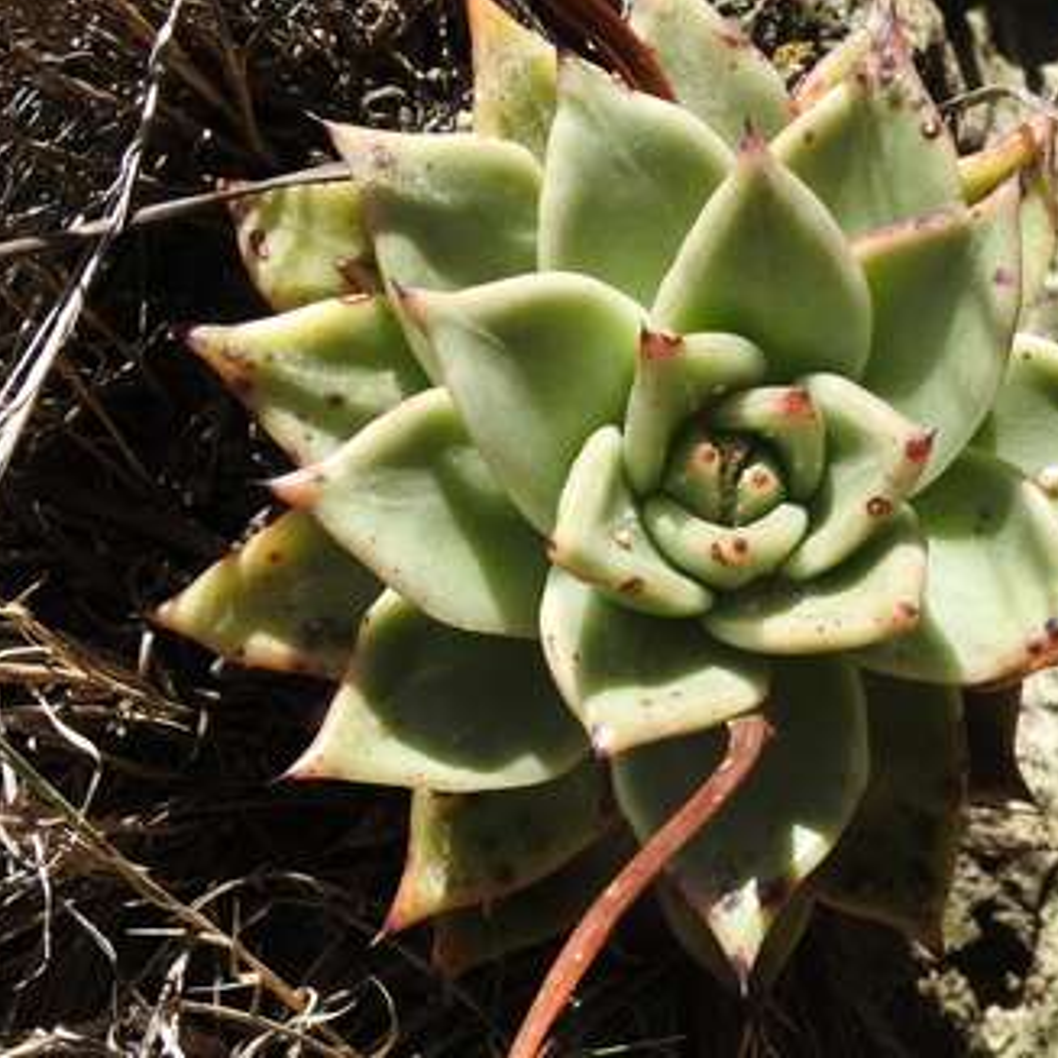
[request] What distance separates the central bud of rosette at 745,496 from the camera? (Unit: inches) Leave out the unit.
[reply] 15.7
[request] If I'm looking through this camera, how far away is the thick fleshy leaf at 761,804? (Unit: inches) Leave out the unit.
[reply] 15.2
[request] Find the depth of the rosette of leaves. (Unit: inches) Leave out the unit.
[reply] 15.8
